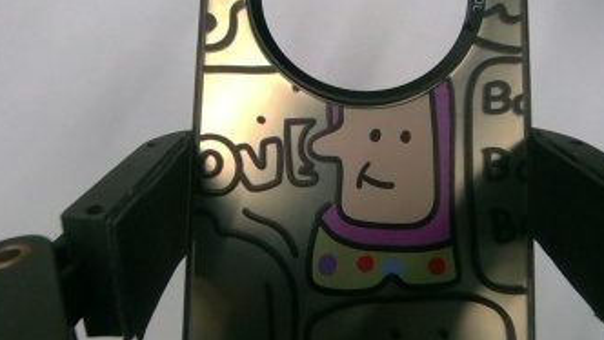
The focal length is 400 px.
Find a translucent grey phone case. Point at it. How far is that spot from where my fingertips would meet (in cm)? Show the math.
Where the fingertips would meet: at (352, 149), depth: about 11.2 cm
Translucent grey phone case: at (361, 235), depth: about 8.0 cm
Forward = object depth - fingertip depth = 8.0 - 11.2 = -3.2 cm
Right of the fingertips: about -0.1 cm
Down from the fingertips: about 1.5 cm
Total distance = sqrt(forward^2 + right^2 + down^2) = sqrt((-3.2)^2 + (-0.1)^2 + 1.5^2) = 3.5 cm
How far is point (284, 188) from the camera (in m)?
0.082
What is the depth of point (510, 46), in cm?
8.5
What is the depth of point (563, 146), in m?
0.076
